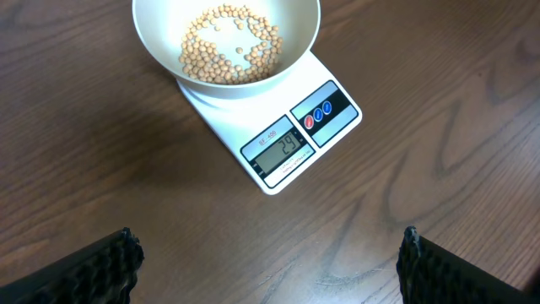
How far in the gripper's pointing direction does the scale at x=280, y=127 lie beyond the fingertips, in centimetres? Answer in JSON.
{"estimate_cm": 21.8}
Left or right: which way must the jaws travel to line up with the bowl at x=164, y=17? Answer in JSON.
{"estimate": "left"}
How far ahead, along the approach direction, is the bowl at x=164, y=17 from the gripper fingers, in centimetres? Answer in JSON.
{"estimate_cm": 23.5}
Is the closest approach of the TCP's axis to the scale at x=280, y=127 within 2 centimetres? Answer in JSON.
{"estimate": false}
